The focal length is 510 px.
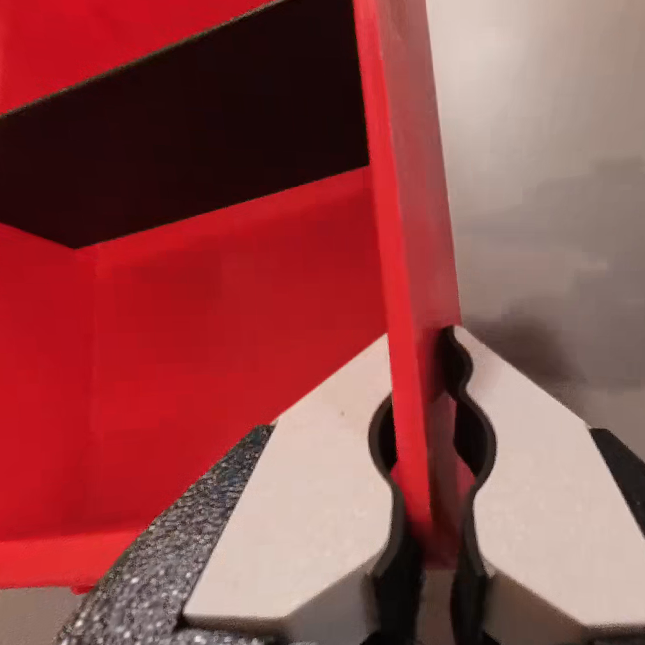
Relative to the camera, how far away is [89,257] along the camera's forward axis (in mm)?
287

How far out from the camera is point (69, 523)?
24.6 cm

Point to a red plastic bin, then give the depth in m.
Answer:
(85, 364), 0.271 m

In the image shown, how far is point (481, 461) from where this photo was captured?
3.72 inches

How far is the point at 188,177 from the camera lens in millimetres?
229

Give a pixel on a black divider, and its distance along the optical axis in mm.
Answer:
[151, 138], 206 mm

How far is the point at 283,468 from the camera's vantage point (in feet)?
0.285

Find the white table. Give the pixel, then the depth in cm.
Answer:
[615, 99], 29.4 cm

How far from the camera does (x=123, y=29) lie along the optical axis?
0.304m

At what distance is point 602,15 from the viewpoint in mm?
321

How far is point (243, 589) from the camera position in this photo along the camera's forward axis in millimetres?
67

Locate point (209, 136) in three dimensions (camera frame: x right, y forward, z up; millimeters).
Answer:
(-35, 205, 63)
